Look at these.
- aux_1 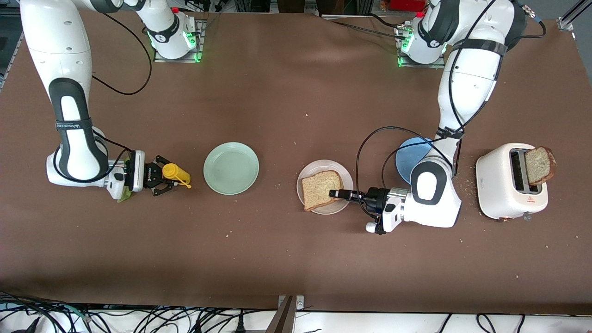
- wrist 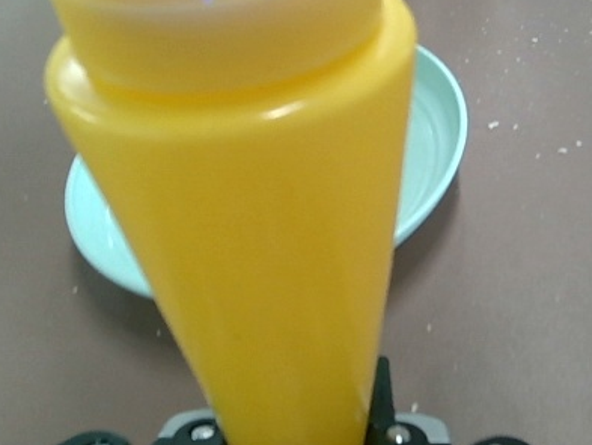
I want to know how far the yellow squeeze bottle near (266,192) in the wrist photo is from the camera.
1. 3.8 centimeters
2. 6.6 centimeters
2. 6.6 centimeters
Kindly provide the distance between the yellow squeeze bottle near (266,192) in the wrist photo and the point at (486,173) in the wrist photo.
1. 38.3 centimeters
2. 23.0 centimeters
2. 23.0 centimeters
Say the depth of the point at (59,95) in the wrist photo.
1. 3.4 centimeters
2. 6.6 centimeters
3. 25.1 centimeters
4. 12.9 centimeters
2. 6.6 centimeters
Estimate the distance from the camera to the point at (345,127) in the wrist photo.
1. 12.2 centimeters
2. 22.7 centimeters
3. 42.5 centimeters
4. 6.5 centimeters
4. 6.5 centimeters
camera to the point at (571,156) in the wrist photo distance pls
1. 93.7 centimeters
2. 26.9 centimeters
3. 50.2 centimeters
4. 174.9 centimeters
2. 26.9 centimeters
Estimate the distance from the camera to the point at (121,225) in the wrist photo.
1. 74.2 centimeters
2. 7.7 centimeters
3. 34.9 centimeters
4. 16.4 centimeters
2. 7.7 centimeters
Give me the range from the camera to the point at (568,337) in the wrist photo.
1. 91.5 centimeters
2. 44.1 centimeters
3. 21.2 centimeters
3. 21.2 centimeters
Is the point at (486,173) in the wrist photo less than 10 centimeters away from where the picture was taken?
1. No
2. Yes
1. No
